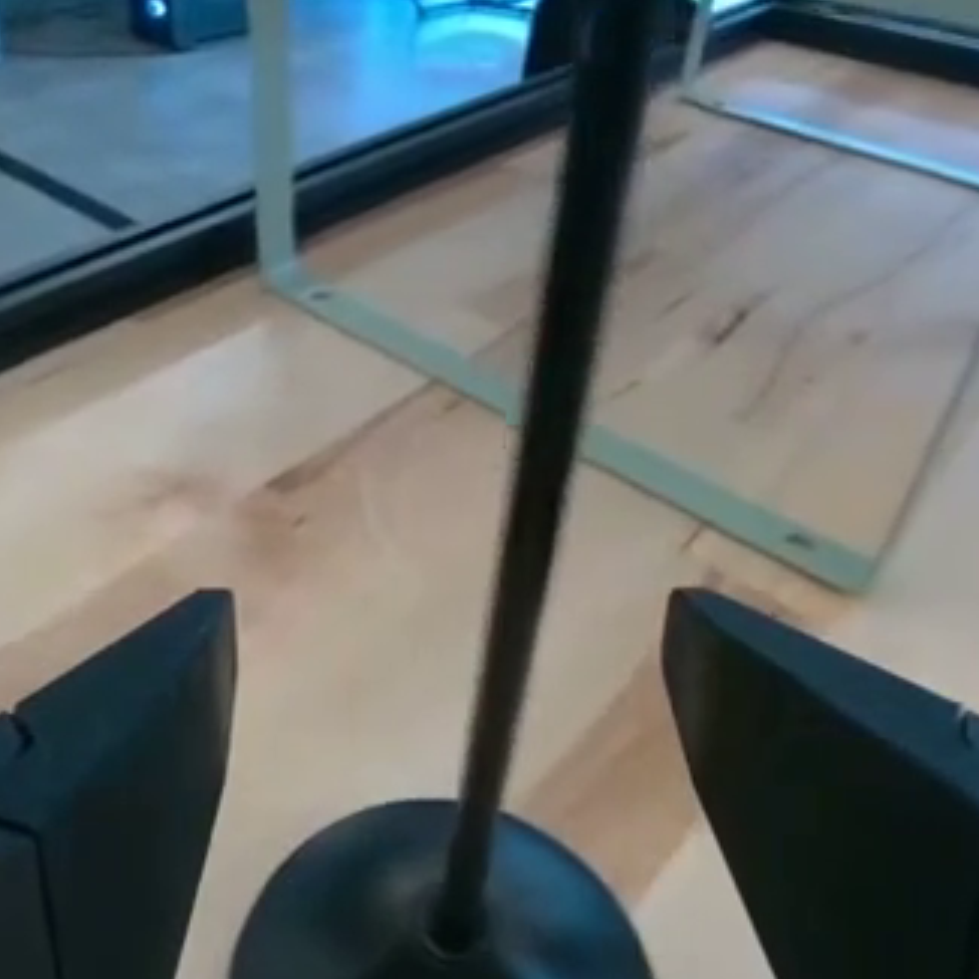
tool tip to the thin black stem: 4 centimetres
